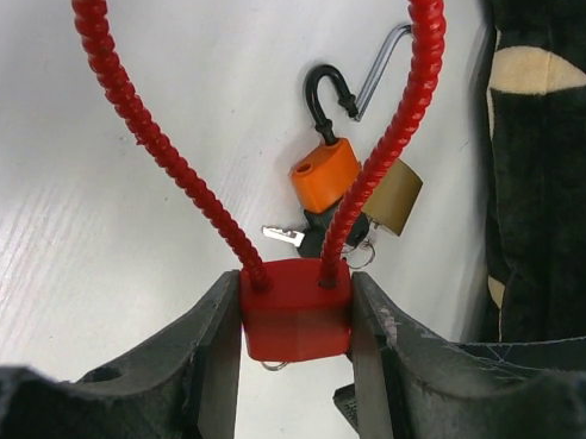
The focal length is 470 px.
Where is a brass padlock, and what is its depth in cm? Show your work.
Position in the image: (394, 196)
Endpoints: (379, 223), (413, 171)
Apparent size = √((413 - 379)² + (223 - 171)²) = 62 px
Actual size ≈ 4.5 cm
Depth = focal length · actual size / apparent size = 470 · 4.5 / 62 = 34.1 cm
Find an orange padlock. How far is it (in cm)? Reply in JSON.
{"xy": [326, 173], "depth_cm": 26.4}
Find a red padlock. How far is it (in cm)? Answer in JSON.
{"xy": [294, 309], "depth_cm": 13.2}
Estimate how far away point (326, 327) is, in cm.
13.6
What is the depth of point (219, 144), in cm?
23.4
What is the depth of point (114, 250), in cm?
21.2
